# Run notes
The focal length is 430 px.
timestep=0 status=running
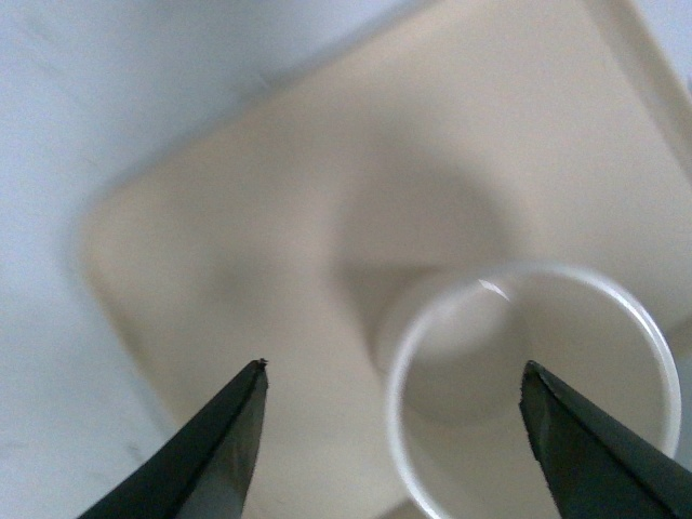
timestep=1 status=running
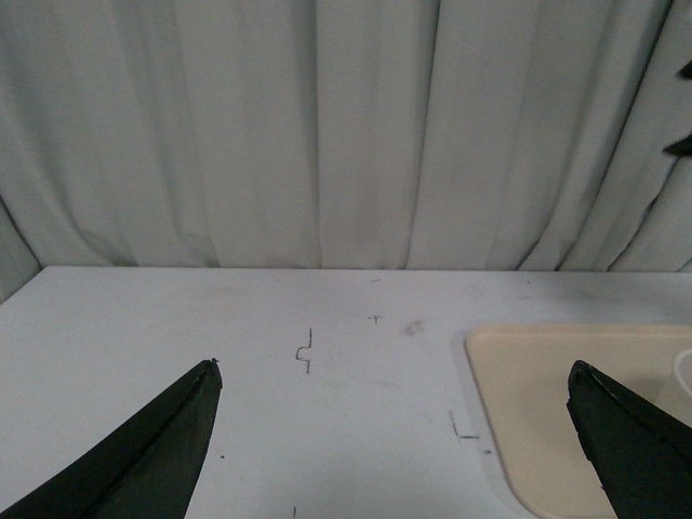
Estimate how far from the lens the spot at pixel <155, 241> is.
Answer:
57.5 centimeters.
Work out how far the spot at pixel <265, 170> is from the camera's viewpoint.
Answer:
Maybe 50.0 centimeters.
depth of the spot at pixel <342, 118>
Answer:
Its depth is about 45.7 centimeters.
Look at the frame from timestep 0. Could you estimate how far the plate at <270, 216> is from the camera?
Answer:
It's roughly 21.4 centimeters from the lens.
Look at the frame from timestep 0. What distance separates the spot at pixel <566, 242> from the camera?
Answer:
It's about 21.9 centimeters away.
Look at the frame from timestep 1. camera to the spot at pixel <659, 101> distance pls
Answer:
About 44.7 centimeters.
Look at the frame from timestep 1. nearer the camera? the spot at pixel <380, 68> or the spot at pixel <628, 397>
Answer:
It's the spot at pixel <628, 397>.
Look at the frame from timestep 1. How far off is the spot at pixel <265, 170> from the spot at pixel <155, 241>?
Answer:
~19.4 centimeters
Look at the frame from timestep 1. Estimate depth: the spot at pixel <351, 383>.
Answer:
Roughly 42.9 centimeters from the viewpoint.
